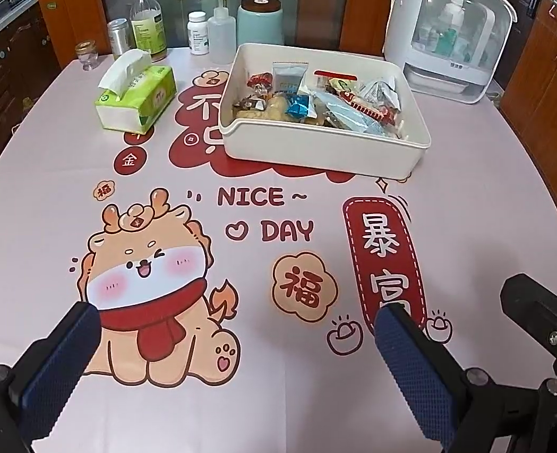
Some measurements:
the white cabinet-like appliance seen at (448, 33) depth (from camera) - 54 centimeters
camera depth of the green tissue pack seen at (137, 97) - 47 centimeters
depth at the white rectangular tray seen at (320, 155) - 47 centimeters
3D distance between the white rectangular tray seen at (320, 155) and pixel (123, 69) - 35 centimeters
